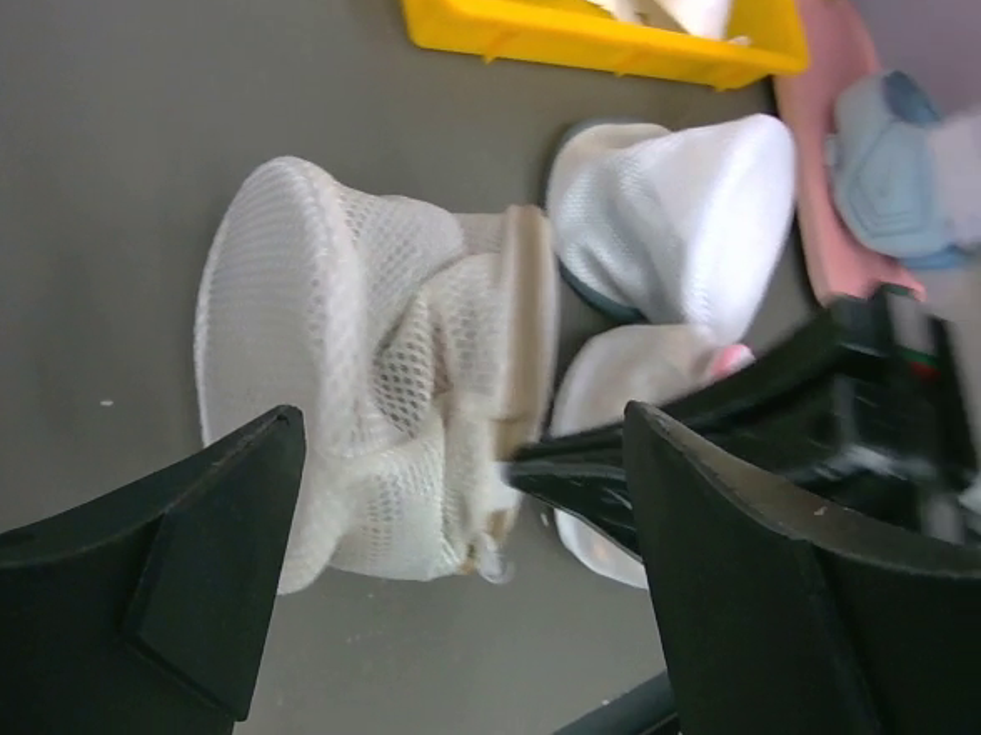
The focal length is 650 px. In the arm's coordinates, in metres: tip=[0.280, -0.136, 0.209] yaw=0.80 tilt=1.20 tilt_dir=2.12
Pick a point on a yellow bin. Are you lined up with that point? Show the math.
Yellow bin: at (541, 27)
Spot straight below the gripper: (350, 443)
Error right in the image ≈ 0.136 m
Error up in the image ≈ 0.259 m
Image right, in the arm's axes = (cos(yaw), sin(yaw)) = (cos(0.80), sin(0.80)) = (0.697, 0.717)
Image up, in the arm's axes = (-sin(yaw), cos(yaw)) = (-0.717, 0.697)
Move = error right × image right + error up × image up = 0.136 × (0.697, 0.717) + 0.259 × (-0.717, 0.697) = (-0.091, 0.278) m
Target = tip + move = (0.280, -0.136) + (-0.091, 0.278) = (0.189, 0.142) m
Distance to move = √((-0.091)² + 0.278²) = 0.293 m
Lined up (within 0.02 m)? 0.293 ≥ 0.02, so no
